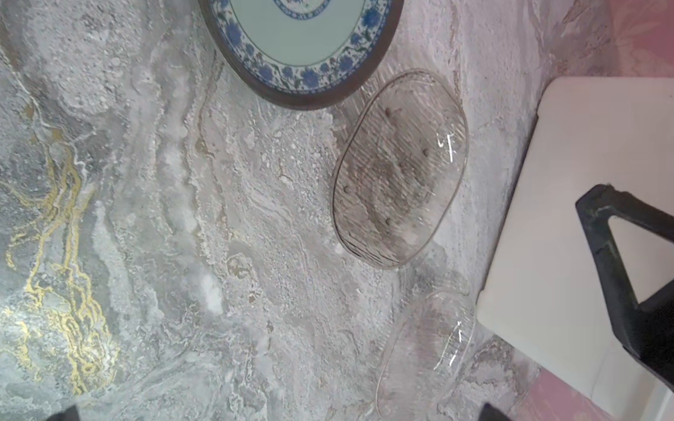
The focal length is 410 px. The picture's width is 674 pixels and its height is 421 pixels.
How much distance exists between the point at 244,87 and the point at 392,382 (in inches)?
13.55

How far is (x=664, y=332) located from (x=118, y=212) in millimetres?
285

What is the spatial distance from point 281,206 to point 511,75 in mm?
278

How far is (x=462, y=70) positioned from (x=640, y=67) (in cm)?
36.7

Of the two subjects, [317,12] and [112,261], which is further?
[317,12]

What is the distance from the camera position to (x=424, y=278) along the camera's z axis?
0.44 meters

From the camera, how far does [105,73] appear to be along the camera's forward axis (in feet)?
0.62

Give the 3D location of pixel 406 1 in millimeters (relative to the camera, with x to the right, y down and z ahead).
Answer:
(49, -145, 308)

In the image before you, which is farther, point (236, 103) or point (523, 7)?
point (523, 7)

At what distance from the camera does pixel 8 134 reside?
0.17 m

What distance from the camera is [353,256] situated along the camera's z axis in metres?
0.35

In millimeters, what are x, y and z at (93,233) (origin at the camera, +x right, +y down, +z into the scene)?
(-136, 12, 209)

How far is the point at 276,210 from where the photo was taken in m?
0.29

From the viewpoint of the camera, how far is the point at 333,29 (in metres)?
0.27

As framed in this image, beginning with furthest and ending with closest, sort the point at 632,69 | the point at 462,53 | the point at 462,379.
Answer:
the point at 632,69, the point at 462,379, the point at 462,53

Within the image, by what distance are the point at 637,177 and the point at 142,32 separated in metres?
0.42

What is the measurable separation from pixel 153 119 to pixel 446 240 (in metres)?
0.32

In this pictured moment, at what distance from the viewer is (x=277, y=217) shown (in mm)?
290

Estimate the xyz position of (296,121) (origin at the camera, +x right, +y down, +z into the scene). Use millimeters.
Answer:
(-29, -58, 276)

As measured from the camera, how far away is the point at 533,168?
47.7 centimetres

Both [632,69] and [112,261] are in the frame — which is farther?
[632,69]

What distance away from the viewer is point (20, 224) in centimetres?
18.4

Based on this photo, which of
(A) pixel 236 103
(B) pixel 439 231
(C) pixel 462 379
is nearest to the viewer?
(A) pixel 236 103
